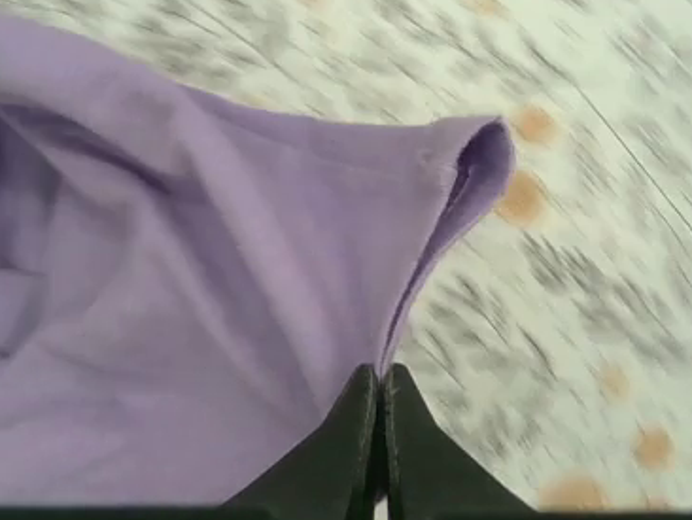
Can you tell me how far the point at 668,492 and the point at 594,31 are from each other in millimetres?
241

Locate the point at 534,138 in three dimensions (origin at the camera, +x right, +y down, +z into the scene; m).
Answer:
(0.096, -0.061, 0.375)

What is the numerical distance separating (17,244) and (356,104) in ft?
0.544

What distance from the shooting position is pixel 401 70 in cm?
37.1

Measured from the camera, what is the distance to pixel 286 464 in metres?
0.093

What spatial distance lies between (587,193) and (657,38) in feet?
0.324

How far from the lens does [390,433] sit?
0.339ft

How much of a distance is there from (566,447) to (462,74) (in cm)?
19.2

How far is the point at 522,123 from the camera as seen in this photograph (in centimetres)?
37.5

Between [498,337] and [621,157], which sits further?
[621,157]

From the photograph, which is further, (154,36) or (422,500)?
(154,36)

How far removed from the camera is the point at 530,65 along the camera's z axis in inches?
15.01

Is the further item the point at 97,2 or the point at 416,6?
the point at 416,6

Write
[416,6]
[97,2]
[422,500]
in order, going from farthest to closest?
[416,6], [97,2], [422,500]

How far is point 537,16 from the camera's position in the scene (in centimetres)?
38.6

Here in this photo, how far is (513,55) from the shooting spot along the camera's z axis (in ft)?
1.249

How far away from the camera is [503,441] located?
0.348 m

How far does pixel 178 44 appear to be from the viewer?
357 millimetres

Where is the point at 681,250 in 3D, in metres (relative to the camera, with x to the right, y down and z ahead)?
(0.175, -0.005, 0.377)

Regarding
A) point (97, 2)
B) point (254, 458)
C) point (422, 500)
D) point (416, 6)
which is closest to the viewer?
point (422, 500)

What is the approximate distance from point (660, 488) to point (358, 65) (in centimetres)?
25.7

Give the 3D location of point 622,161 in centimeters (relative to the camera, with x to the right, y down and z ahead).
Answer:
(14.4, -5.1, 38.0)

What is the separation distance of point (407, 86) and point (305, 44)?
5.4 cm
